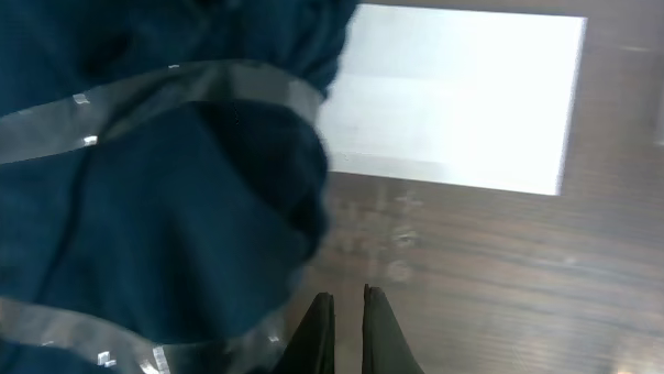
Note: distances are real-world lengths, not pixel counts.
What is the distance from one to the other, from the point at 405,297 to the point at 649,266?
0.102 meters

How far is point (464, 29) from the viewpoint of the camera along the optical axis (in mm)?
148

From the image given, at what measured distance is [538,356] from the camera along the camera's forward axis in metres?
0.154

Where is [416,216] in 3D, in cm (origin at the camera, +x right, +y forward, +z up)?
(3.7, 15.6, -1.3)

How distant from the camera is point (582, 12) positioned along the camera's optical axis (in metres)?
0.144

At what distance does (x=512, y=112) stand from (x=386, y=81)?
0.055 meters

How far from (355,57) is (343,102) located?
0.020 m

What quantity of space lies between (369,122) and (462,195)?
0.051 metres

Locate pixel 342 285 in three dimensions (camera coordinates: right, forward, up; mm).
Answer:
(5, 161, -44)

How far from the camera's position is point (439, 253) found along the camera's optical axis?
15.6 cm

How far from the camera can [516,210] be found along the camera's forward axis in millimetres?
152

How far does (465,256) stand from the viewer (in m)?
0.155

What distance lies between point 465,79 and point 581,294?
0.340ft

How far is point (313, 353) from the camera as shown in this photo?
0.065 metres

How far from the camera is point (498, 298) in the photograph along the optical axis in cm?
15.5

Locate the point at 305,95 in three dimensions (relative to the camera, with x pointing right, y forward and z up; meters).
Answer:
(-0.011, 0.146, 0.038)

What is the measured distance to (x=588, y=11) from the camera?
14.4cm

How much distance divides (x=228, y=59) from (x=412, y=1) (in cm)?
8.2
